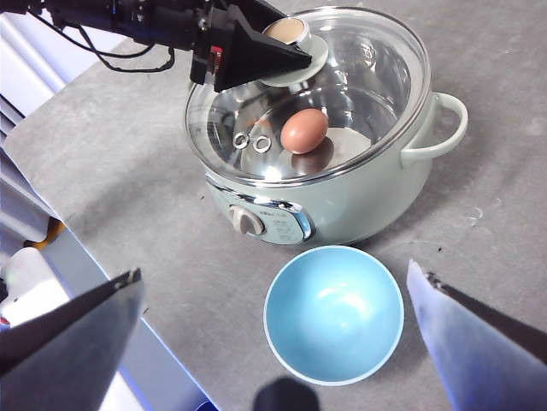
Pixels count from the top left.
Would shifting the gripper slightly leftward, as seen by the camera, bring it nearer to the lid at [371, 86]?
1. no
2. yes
1. no
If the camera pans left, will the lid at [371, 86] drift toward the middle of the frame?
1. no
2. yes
1. no
